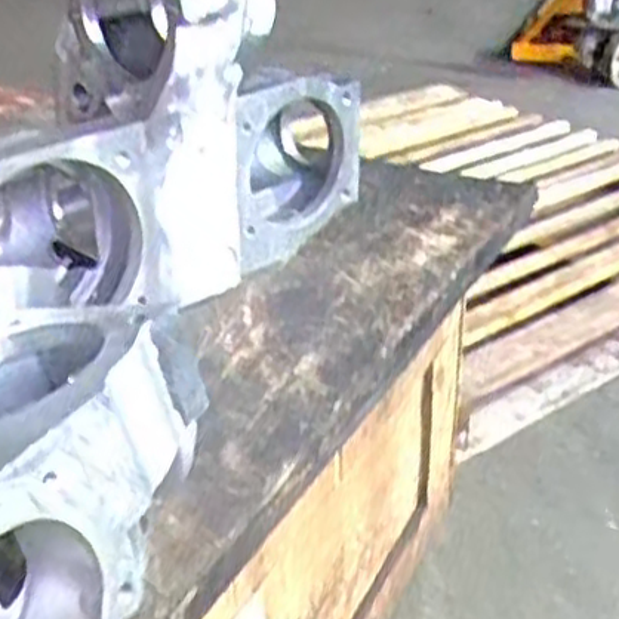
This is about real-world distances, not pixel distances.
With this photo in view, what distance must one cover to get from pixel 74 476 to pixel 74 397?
0.113 ft

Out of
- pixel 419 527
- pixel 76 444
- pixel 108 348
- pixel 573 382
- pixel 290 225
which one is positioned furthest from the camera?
pixel 573 382

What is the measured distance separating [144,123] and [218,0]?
12.6 centimetres

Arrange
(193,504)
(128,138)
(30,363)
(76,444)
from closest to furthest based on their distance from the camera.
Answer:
(76,444)
(30,363)
(193,504)
(128,138)

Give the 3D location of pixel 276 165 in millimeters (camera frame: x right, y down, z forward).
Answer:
(-37, -161, 1056)

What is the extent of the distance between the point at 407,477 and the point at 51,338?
0.800 meters

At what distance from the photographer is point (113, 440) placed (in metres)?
0.441

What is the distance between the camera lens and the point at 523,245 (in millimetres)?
2154

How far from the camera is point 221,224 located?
887 millimetres

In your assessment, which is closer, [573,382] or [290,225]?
[290,225]

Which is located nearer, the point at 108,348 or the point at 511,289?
the point at 108,348

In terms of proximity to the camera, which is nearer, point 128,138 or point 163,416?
point 163,416

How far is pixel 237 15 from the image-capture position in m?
0.707

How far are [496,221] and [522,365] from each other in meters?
0.625

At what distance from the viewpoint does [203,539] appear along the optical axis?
602 mm

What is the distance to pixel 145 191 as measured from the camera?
79.3 cm

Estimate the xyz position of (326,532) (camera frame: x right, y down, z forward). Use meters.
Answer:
(0.018, 0.234, 1.011)

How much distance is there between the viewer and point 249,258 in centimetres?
91.1

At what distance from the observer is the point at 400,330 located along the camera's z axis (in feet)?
2.714

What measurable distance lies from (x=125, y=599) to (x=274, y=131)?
68.9 centimetres

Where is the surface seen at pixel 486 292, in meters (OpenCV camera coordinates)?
(0.333, -0.033, 1.805)

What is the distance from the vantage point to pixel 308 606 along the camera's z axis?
99.9 cm

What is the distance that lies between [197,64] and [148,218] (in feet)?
0.451
